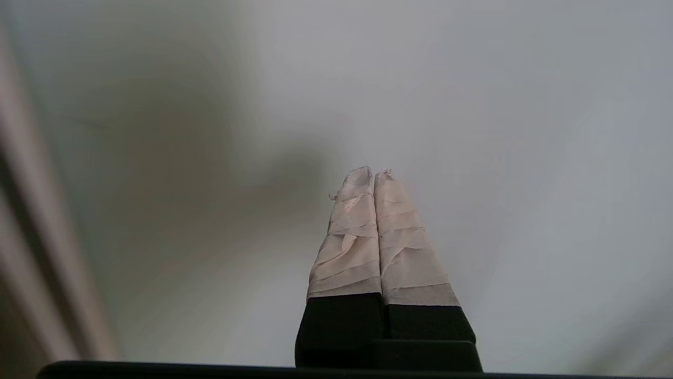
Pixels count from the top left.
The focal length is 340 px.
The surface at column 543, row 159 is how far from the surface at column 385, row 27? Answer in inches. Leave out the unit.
6.3
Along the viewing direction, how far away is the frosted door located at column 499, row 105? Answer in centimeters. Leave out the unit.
21.4
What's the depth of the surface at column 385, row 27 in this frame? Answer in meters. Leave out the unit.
0.172
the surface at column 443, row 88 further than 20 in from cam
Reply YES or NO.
NO
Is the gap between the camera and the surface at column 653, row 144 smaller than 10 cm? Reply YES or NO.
NO
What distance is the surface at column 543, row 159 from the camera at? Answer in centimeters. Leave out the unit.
25.0
